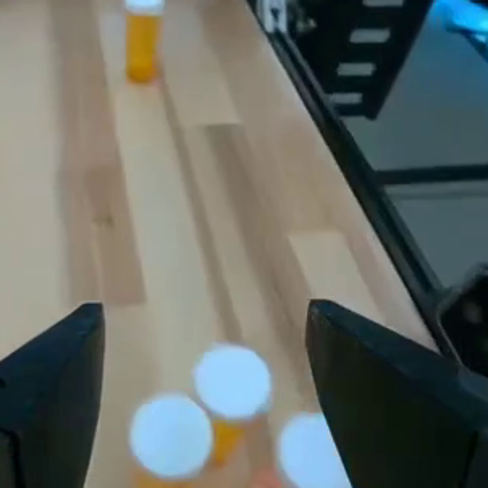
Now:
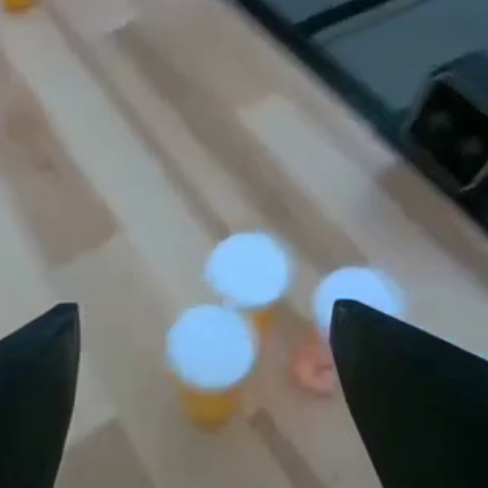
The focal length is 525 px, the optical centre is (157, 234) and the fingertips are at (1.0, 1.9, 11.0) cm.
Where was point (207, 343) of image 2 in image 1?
[167, 432]
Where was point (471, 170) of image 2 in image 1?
out of view
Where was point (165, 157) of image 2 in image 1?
[211, 250]
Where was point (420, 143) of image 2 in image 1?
[444, 328]
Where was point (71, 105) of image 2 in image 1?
[148, 176]
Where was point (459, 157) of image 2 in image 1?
[481, 355]
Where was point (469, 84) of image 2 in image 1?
out of view
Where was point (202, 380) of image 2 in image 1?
[151, 464]
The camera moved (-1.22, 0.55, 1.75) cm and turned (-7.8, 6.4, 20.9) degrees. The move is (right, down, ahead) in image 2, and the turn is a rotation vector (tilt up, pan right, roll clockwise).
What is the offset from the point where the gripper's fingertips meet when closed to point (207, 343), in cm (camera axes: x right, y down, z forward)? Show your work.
In image 1: (167, 432)
Lens distortion: small
With the camera's turn undone = (167, 432) rotated by (7.8, -6.4, -20.9) degrees = (165, 350)
Disparity in x = 165 - 207 = -42 px
Pixels from centre = 165 - 157 = 8 px
Depth = (focal length * move right - pixels from centre * move ahead) / disparity = (525 * (-1.22) - 8 * 1.75) / (-42) = (-640.5 - 14) / (-42) = -654.5 / (-42) = 15.6 cm
Right of the camera = (x - centre x) * depth / focal length = (207 - 157) * 15.6 / 525 = 1.5 cm
Down from the camera = (y - centre y) * depth / focal length = (343 - 234) * 15.6 / 525 = 3.2 cm
Offset = (right, down, depth) - fingertips = (1.5, 3.2, 15.6) - (1.0, 1.9, 11.0) = (0.5, 1.3, 4.6) cm
Would the fingertips close on that exact spot? no
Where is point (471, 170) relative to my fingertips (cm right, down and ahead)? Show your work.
In image 1: out of view, so can't triangulate
Depth by eye: about 22.9 cm
Right of the camera = (x - centre x) * depth / focal length = (471 - 157) * 22.9 / 525 = 13.7 cm
Down from the camera = (y - centre y) * depth / focal length = (170 - 234) * 22.9 / 525 = -2.8 cm
Offset = (right, down, depth) - fingertips = (13.7, -2.8, 22.9) - (1.0, 1.9, 11.0) = (12.7, -4.7, 11.9) cm
Would the fingertips close on that exact spot? no
